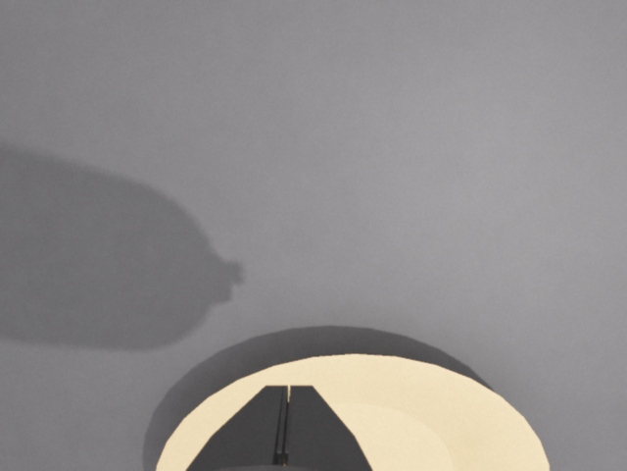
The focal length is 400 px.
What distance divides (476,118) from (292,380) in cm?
16.2

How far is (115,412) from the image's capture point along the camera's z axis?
25.5 cm

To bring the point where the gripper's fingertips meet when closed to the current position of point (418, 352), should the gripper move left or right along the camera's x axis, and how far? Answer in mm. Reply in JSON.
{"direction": "right", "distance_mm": 70}

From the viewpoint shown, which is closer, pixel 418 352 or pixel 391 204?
pixel 391 204

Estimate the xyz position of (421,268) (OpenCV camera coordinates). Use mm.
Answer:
(57, 17, 214)

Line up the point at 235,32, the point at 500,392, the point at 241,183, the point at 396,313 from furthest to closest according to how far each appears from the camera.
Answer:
the point at 500,392, the point at 396,313, the point at 241,183, the point at 235,32

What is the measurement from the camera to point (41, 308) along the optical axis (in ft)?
0.740

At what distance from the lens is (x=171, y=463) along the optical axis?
0.242 meters

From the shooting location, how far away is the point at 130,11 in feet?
0.553

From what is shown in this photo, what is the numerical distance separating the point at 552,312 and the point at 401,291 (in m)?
0.085

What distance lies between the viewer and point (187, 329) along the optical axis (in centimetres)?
23.0

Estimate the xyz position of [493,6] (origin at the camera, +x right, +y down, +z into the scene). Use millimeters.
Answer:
(74, -94, 167)

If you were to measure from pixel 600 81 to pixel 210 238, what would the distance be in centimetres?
19.4

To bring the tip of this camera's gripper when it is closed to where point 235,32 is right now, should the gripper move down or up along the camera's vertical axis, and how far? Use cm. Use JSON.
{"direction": "up", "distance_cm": 14.8}

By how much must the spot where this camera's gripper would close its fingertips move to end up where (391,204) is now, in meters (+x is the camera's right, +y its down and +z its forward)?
(0.048, -0.078, 0.046)

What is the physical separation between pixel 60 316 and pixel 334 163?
0.577ft

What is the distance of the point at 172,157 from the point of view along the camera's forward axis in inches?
7.57

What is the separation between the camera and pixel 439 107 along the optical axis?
182 millimetres

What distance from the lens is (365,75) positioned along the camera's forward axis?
0.177m

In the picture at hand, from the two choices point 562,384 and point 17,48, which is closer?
point 17,48

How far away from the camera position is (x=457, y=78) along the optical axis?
0.582 ft

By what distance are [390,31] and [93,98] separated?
0.134 metres

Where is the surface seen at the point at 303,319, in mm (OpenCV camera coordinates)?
(-6, 47, 227)

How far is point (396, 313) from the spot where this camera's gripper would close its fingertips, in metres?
0.091

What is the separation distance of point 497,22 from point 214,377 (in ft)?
0.766

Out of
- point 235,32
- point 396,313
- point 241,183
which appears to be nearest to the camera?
point 235,32
